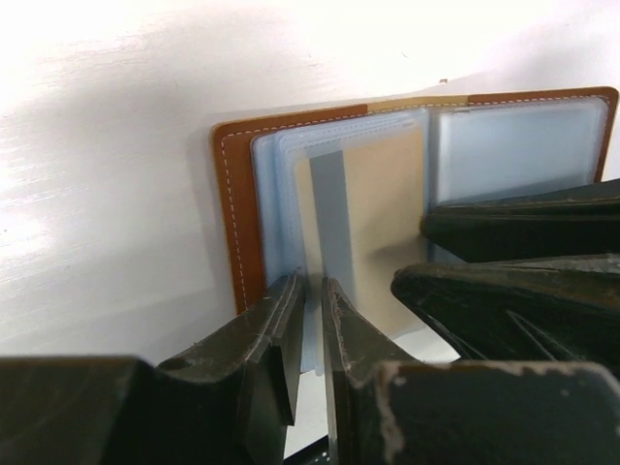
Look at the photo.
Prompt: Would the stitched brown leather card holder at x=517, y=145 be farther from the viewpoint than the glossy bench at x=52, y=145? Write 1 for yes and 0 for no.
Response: 1

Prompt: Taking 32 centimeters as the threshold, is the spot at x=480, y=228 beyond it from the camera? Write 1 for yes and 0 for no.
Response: 0

